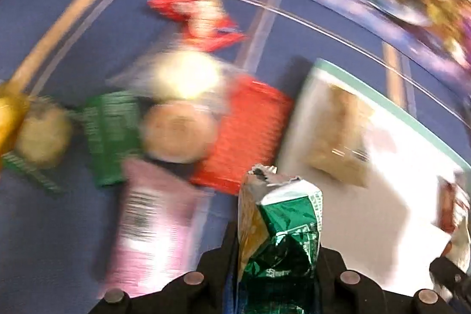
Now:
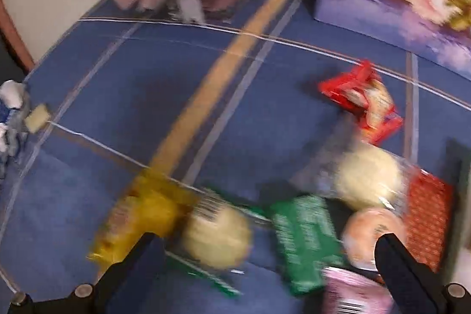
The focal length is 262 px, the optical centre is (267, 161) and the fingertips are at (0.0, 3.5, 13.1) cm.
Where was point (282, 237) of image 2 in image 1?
[88, 129]
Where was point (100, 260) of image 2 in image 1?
out of view
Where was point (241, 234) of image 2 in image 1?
[60, 130]
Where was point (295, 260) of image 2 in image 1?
[97, 151]
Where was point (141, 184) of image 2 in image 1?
out of view
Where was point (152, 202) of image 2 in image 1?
[0, 110]
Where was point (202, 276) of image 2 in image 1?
[30, 174]
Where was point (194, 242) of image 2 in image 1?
[24, 141]
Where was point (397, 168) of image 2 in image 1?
[218, 71]
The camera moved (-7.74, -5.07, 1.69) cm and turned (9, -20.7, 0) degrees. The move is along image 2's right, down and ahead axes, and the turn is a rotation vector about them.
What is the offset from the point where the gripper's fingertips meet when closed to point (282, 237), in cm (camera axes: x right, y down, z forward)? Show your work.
Match in image 1: (88, 129)
Lens distortion: too large to triangulate
Estimated depth: about 18.2 cm
Right of the camera = (x - centre x) * depth / focal length = (282 - 267) * 18.2 / 262 = 1.0 cm
Down from the camera = (y - centre y) * depth / focal length = (237 - 161) * 18.2 / 262 = 5.3 cm
From the fingertips = (right, down, depth) - fingertips = (1.0, 5.3, 18.2) - (0.0, 3.5, 13.1) = (1.0, 1.8, 5.1) cm
Between the fingers? no
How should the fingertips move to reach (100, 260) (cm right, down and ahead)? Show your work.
Match in image 1: out of view, so can't triangulate
Estimated depth: about 17.0 cm
Right of the camera: about -13.6 cm
Down from the camera: about 8.0 cm
From the fingertips = (right, down, depth) - fingertips = (-13.6, 8.0, 17.0) - (0.0, 3.5, 13.1) = (-13.6, 4.5, 3.9) cm
Between the fingers? no
